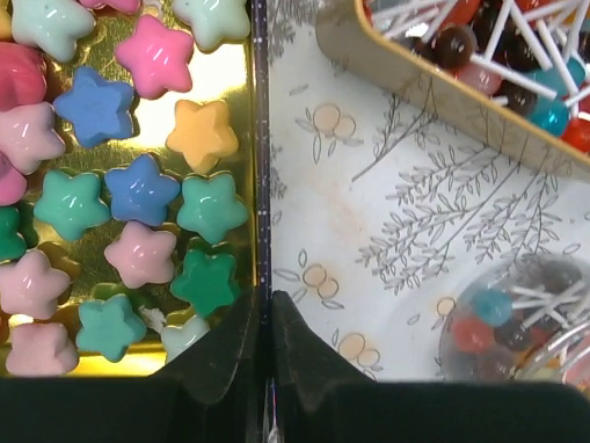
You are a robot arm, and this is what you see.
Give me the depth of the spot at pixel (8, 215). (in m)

Roughly 0.142 m

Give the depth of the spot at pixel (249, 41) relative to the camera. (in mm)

Roughly 140 mm

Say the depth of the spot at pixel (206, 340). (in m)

Roughly 0.096 m

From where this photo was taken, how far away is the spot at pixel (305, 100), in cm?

Roughly 16.4 cm

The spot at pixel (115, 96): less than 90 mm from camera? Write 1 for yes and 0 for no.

0

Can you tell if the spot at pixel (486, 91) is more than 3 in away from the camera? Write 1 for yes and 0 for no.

1

